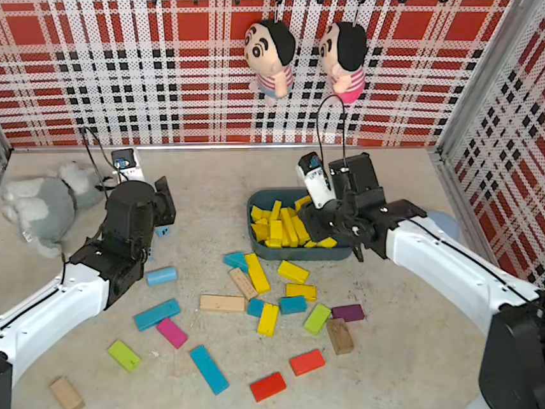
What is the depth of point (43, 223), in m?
0.98
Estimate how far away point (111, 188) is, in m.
1.09
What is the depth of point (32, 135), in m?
1.25
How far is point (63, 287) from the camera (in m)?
0.56
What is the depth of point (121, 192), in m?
0.65
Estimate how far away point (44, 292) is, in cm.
54.8
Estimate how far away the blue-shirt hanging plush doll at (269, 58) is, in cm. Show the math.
True size ~ 16.3 cm
Opposite edges: (269, 18), (269, 97)
Size in pixels = 97 - 18 = 79 px
Focal length ~ 470 px
Depth = focal length * true size / size in pixels = 470 * 16.3 / 79 = 97.0 cm
